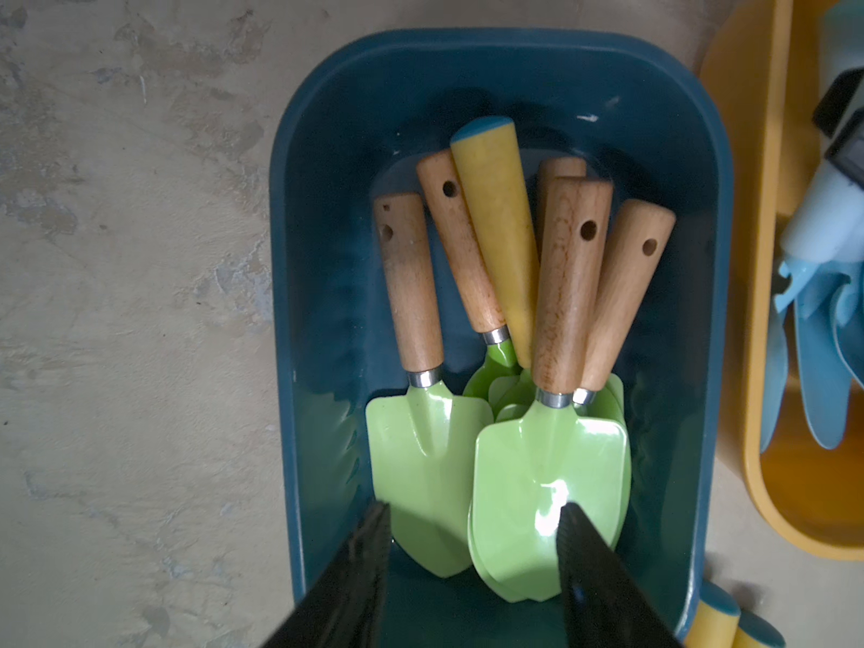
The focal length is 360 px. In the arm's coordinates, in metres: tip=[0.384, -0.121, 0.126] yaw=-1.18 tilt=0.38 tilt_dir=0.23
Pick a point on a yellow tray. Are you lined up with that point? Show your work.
Yellow tray: at (853, 503)
Spot straight below the gripper: (468, 403)
Error right in the picture ≈ 0.179 m
Error up in the picture ≈ -0.038 m
Picture right, in the arm's axes = (cos(yaw), sin(yaw)) = (cos(-1.18), sin(-1.18)) = (0.381, -0.925)
Picture up, in the arm's axes = (-sin(yaw), cos(yaw)) = (0.925, 0.381)
Move = error right × picture right + error up × picture up = 0.179 × (0.381, -0.925) + (-0.038) × (0.925, 0.381) = (0.033, -0.180) m
Target = tip + move = (0.384, -0.121) + (0.033, -0.180) = (0.417, -0.301) m
Distance to move = √(0.033² + (-0.180)²) = 0.183 m
Lined up (within 0.02 m)? 0.183 ≥ 0.02, so no
